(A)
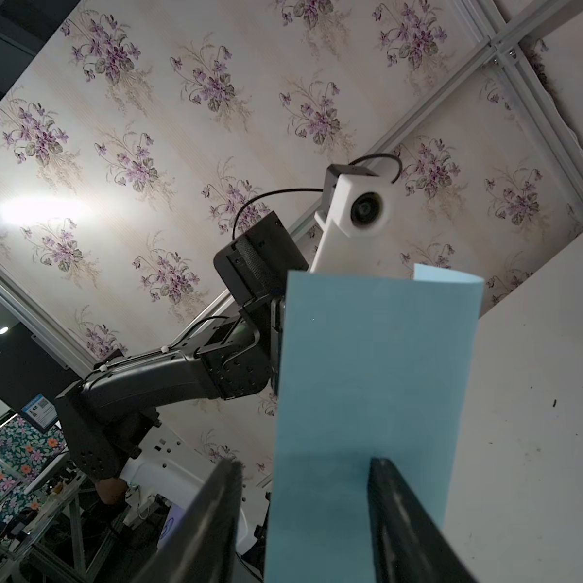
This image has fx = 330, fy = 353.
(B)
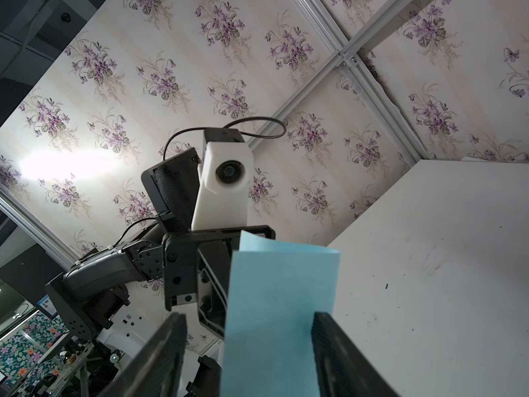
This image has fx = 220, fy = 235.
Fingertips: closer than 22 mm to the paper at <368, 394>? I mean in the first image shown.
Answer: Nope
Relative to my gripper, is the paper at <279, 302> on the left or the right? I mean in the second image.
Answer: Right
